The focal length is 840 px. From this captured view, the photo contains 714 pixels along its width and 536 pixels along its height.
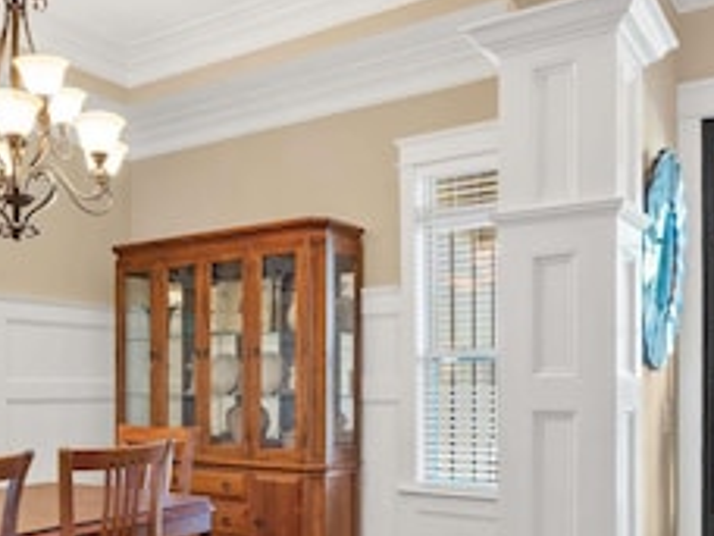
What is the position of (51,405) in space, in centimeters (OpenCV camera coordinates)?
(-181, 82, 477)

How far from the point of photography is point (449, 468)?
424 centimetres

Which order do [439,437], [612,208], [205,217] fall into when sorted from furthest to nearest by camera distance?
[205,217]
[439,437]
[612,208]

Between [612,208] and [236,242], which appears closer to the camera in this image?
[612,208]

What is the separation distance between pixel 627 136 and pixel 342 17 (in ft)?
7.03

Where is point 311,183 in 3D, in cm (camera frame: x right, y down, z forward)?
(-27, -45, 480)

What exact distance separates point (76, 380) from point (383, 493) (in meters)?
2.00

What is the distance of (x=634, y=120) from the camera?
274 cm

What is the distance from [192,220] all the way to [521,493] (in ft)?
10.5

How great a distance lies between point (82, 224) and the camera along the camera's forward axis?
5116 millimetres

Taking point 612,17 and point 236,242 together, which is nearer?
point 612,17

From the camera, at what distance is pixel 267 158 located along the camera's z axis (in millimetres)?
4965

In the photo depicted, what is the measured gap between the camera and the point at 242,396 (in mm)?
4423

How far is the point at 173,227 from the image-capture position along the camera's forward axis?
525cm

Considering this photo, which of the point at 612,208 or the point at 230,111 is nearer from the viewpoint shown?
the point at 612,208

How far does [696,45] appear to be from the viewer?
386cm

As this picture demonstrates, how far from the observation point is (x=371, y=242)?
4563mm

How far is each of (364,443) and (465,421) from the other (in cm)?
57

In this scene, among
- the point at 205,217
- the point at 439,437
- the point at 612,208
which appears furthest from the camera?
the point at 205,217

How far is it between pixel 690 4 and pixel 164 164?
3036mm

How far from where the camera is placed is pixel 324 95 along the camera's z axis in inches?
188

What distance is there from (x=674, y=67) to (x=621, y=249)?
160cm

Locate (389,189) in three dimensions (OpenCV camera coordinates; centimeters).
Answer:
(15, -38, 454)
